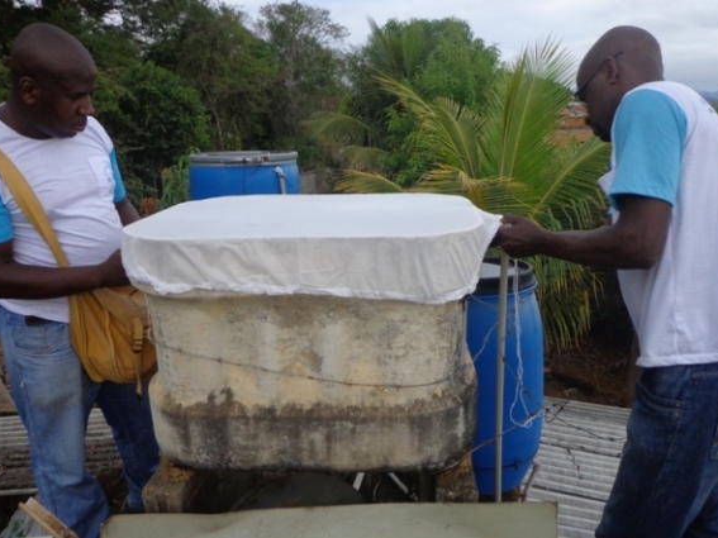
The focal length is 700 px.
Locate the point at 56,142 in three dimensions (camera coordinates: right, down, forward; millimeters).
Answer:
(-918, -384, 2113)

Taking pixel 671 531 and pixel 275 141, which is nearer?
pixel 671 531

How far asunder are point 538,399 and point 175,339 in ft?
4.61

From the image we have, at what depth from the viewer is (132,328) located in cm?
215

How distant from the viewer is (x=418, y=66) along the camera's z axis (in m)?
13.8

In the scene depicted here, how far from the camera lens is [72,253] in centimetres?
213

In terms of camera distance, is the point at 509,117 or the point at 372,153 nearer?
the point at 509,117

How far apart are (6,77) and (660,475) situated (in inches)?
370

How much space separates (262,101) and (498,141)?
13358 millimetres

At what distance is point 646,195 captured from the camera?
5.58 ft

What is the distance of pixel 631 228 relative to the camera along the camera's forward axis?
5.69ft

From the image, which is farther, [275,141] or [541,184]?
[275,141]

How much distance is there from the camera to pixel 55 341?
2121 mm

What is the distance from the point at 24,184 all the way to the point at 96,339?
0.51m

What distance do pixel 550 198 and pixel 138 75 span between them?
9358 millimetres

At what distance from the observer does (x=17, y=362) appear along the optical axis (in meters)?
2.13

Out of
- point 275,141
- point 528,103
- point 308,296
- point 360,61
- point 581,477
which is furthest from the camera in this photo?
point 275,141

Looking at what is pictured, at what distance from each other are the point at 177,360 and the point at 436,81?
9.76 meters

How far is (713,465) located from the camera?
73.6 inches

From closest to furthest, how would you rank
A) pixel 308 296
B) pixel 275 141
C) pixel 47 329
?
pixel 308 296 → pixel 47 329 → pixel 275 141

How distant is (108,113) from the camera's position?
1174cm

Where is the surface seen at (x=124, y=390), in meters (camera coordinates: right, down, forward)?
(-0.80, 0.42, 2.39)

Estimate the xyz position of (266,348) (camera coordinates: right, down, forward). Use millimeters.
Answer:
(-242, 209, 1829)
